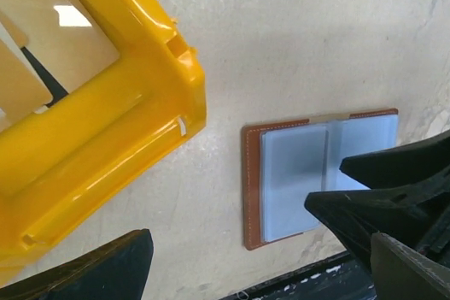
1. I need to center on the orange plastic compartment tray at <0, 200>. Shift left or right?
left
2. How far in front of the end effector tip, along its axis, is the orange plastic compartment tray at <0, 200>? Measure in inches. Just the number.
1.4
